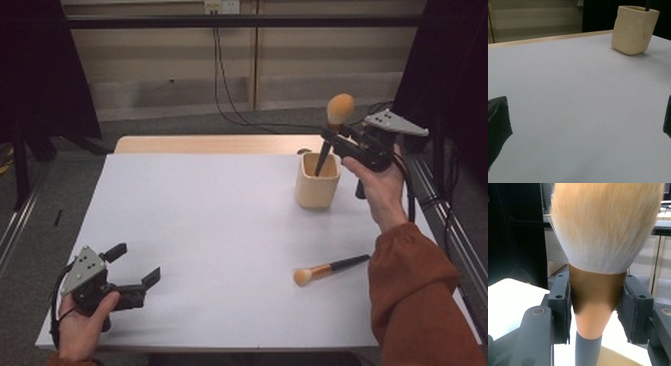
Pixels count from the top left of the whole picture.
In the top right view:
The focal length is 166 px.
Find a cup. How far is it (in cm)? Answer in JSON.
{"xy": [633, 30], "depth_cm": 39.6}
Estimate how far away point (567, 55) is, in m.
0.398
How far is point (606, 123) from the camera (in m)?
0.220
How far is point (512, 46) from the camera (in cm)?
41.6
